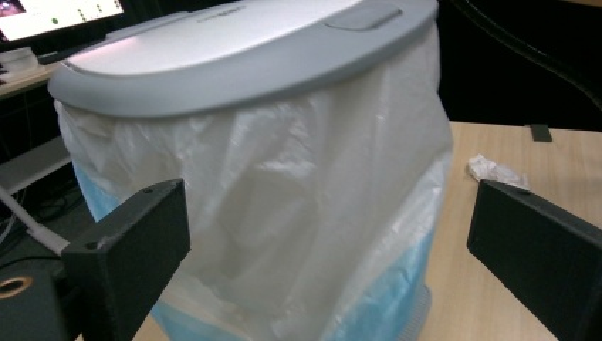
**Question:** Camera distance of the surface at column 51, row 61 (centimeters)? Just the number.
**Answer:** 145

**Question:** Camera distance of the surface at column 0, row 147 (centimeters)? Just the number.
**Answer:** 154

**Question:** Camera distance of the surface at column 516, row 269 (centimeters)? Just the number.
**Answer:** 8

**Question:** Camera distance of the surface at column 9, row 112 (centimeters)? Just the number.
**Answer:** 154

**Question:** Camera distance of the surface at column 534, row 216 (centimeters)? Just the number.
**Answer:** 8

